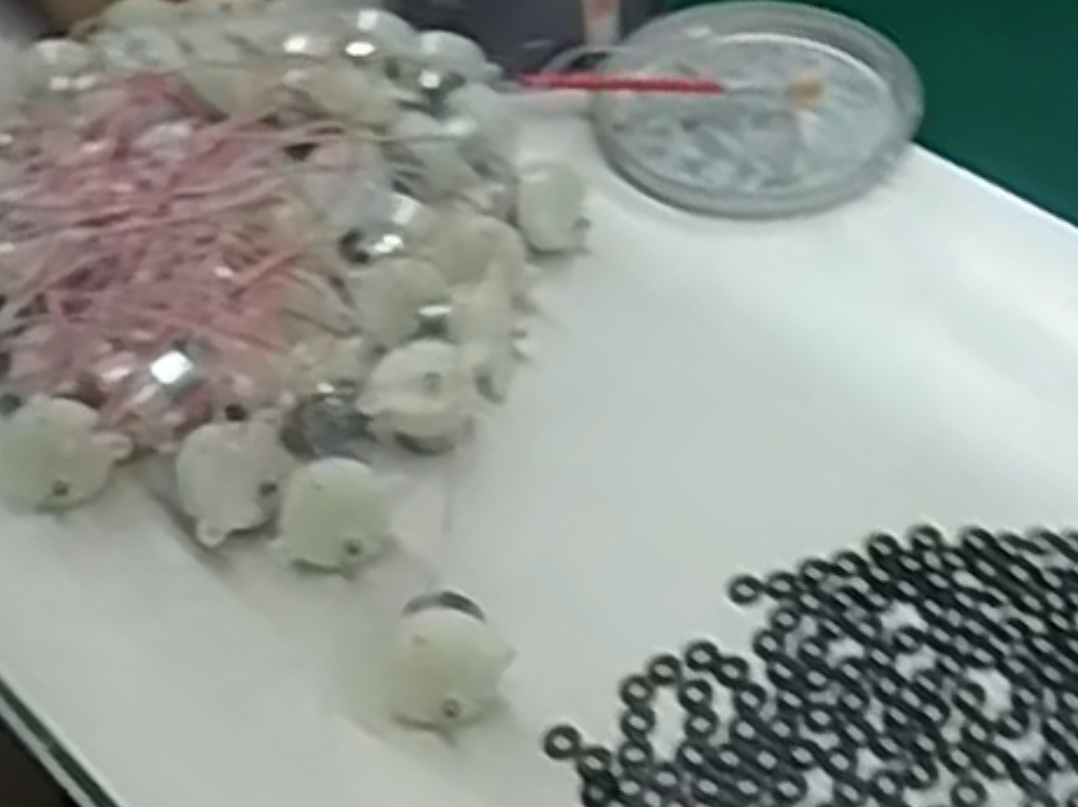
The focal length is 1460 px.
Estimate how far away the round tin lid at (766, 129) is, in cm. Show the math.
Endpoints: (589, 106), (924, 106)
True span: about 14.0 cm
Apparent span = 924 - 589 = 335 px
Distance from the camera = focal length * true span / apparent span = 1460 * 14.0 / 335 = 61.0 cm
